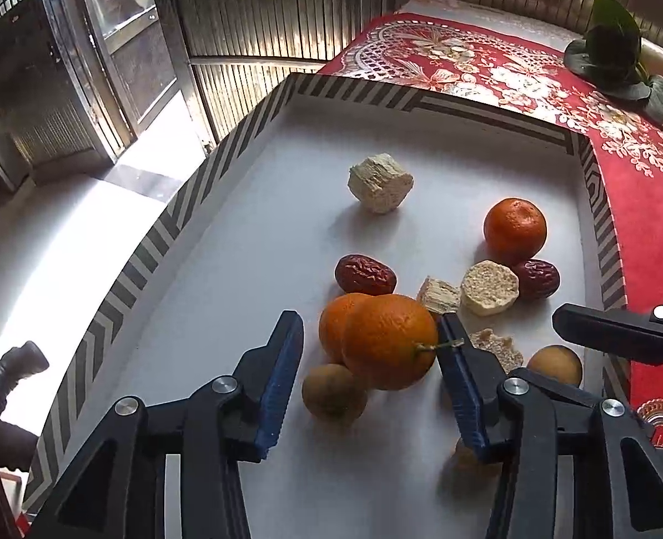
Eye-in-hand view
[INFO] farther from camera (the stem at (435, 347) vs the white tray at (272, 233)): The white tray.
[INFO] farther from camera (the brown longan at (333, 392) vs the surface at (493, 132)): The surface at (493, 132).
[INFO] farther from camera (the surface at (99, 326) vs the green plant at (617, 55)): The green plant at (617, 55).
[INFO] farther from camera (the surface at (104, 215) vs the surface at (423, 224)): The surface at (104, 215).
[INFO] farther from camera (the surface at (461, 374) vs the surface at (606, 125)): The surface at (606, 125).
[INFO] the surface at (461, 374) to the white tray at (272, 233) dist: 0.13 meters.
